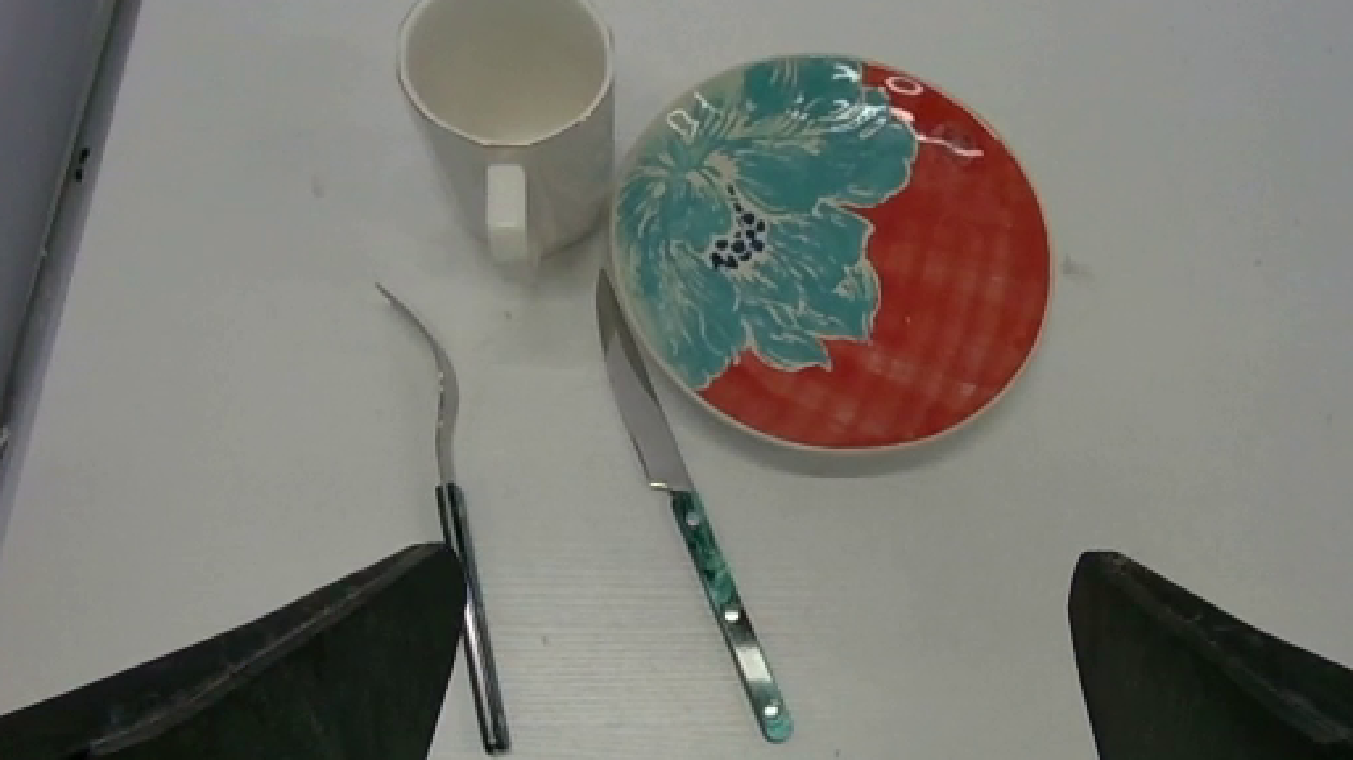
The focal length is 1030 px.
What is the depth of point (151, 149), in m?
0.48
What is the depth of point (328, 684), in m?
0.11
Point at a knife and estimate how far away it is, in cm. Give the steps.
Pixel: (636, 397)
Edge pixels: (597, 301), (777, 740)
Size in the image = √((777 − 597)² + (740 − 301)²) = 474 px
Physical size ≈ 21.9 cm
Depth = focal length × physical size ÷ size in the image = 1030 × 21.9 ÷ 474 = 47.6 cm
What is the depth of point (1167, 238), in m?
0.55
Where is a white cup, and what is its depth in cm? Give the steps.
Pixel: (507, 77)
Edge pixels: (436, 152), (610, 68)
Size in the image = √((610 − 436)² + (152 − 68)²) = 193 px
Physical size ≈ 7.7 cm
Depth = focal length × physical size ÷ size in the image = 1030 × 7.7 ÷ 193 = 41.1 cm
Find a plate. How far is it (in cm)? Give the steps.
Pixel: (829, 238)
Edge pixels: (613, 253), (1048, 253)
Size in the image = 1048 − 613 = 435 px
Physical size ≈ 21.2 cm
Depth = focal length × physical size ÷ size in the image = 1030 × 21.2 ÷ 435 = 50.2 cm
